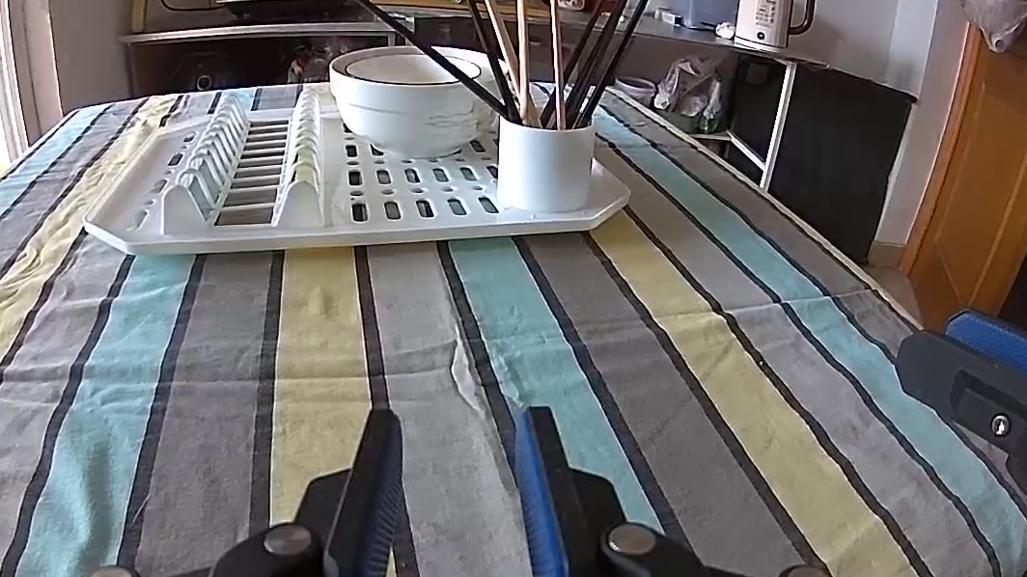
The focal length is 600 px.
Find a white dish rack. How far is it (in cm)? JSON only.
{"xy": [235, 178], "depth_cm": 45.1}
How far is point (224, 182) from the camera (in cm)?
43.0
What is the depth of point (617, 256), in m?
0.385
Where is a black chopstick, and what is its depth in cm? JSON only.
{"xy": [499, 77], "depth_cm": 40.3}
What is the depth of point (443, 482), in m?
0.223
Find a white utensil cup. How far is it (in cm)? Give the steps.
Pixel: (541, 164)
Endpoints: (498, 165), (592, 171)
Span in the image = sqrt((592 - 498)^2 + (171 - 165)^2) = 94 px
Physical span: about 6.5 cm
Depth = focal length * physical span / span in the image = 600 * 6.5 / 94 = 41.5 cm
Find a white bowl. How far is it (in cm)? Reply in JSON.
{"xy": [397, 98], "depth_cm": 43.7}
